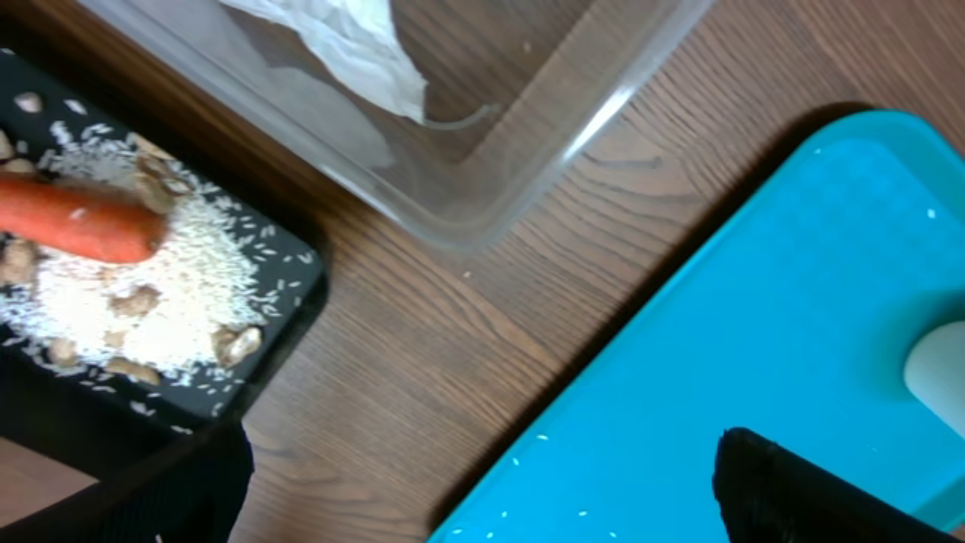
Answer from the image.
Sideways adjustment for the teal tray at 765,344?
right: 0.173 m

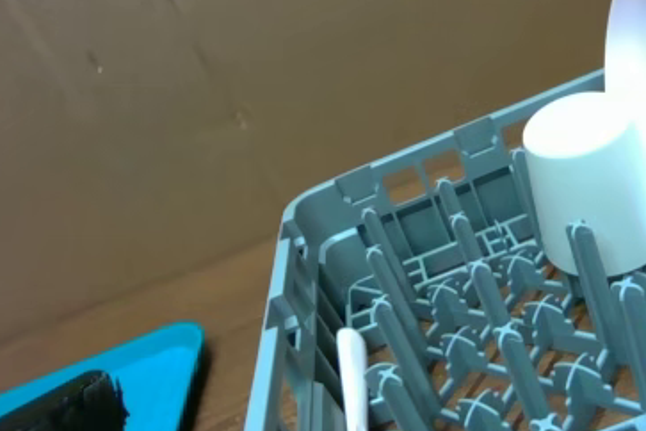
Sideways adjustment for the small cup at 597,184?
right: 0.103 m

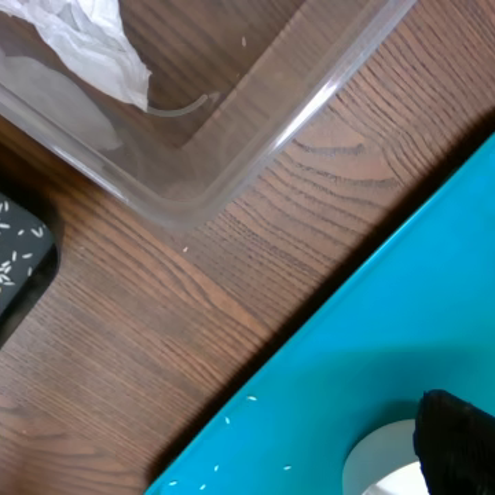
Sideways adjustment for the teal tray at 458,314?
right: 0.171 m

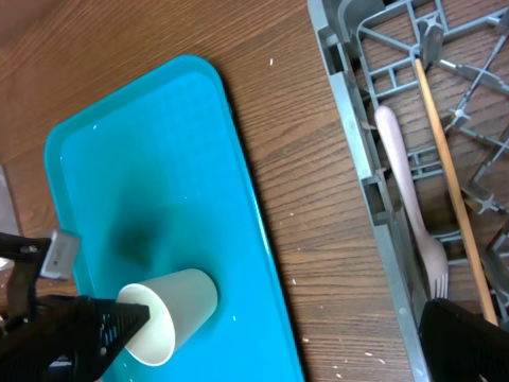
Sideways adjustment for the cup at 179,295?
left: 0.076 m

